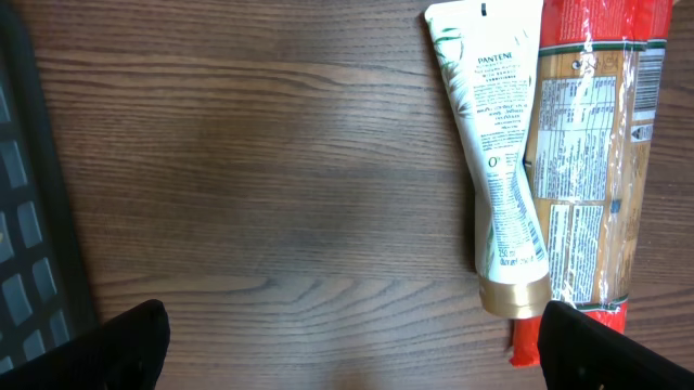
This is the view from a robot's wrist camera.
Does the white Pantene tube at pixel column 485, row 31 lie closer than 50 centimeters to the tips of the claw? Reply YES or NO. YES
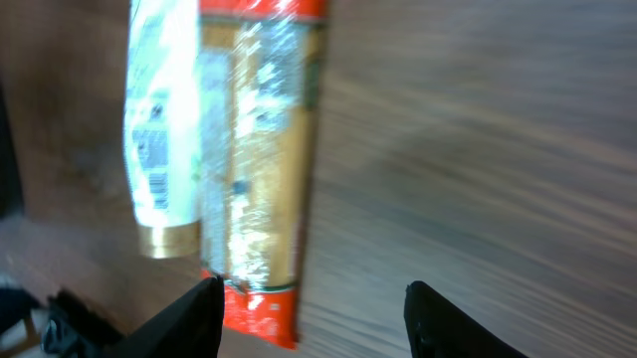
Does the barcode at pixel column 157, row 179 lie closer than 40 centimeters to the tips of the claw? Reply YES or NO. YES
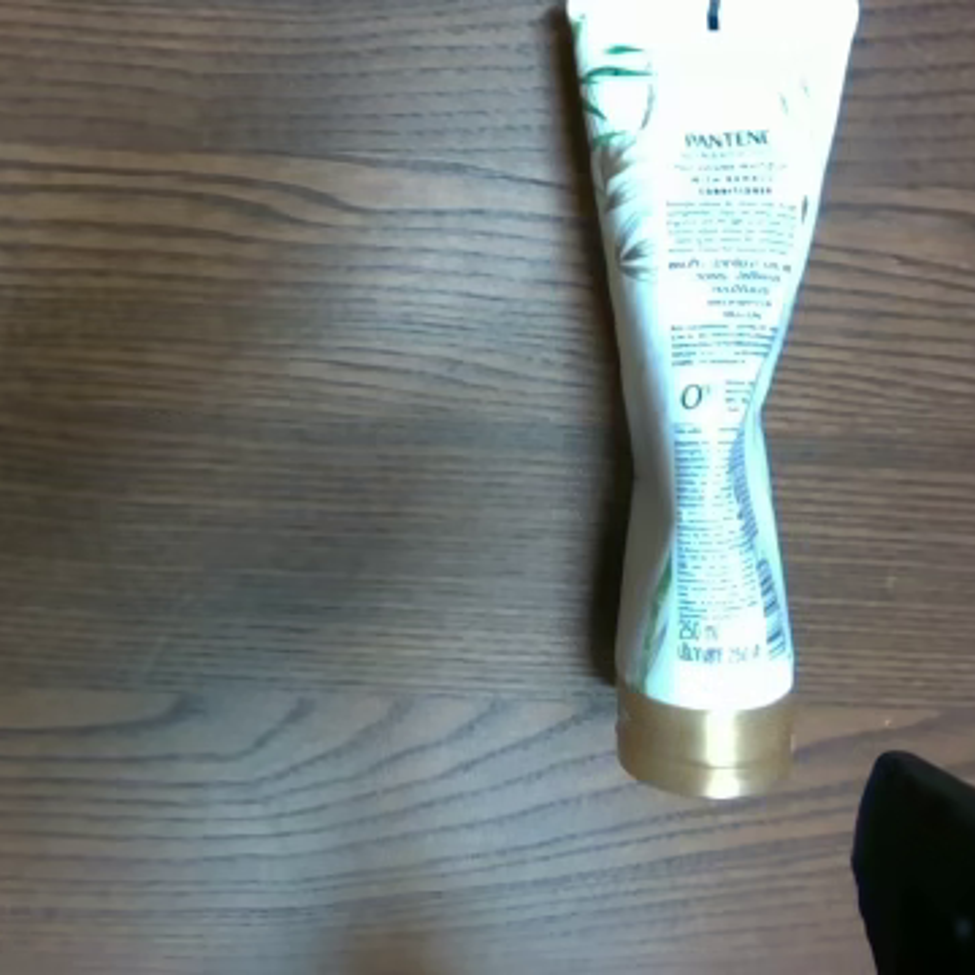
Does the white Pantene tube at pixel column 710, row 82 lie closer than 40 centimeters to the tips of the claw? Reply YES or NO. YES
